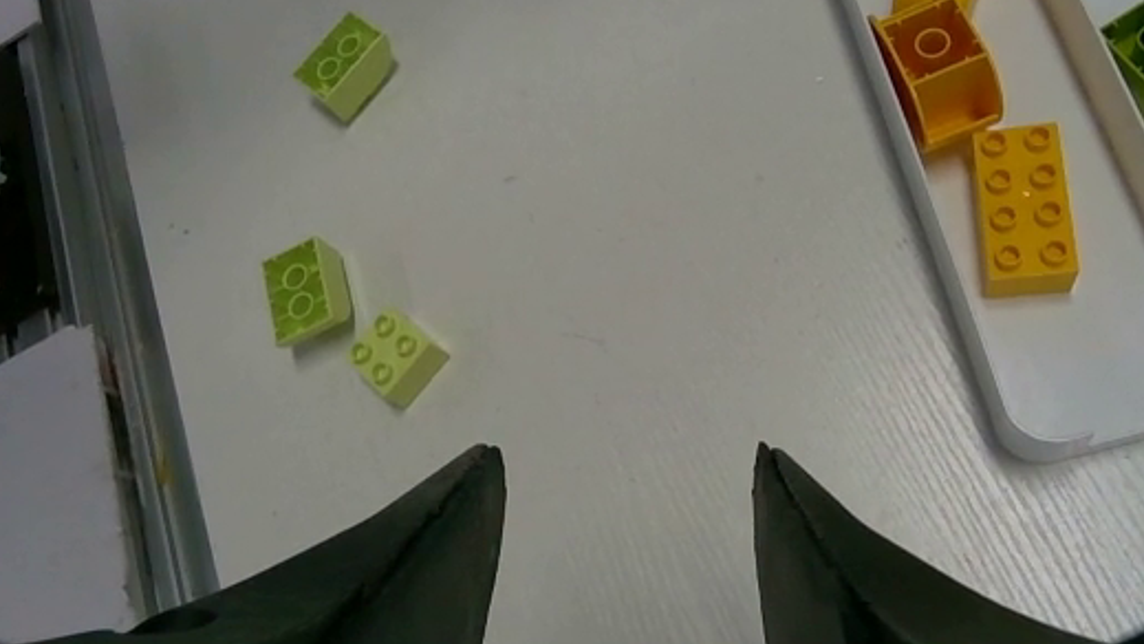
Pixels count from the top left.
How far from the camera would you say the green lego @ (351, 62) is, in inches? 17.5 in.
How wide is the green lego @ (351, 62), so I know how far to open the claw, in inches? 1.9 in.
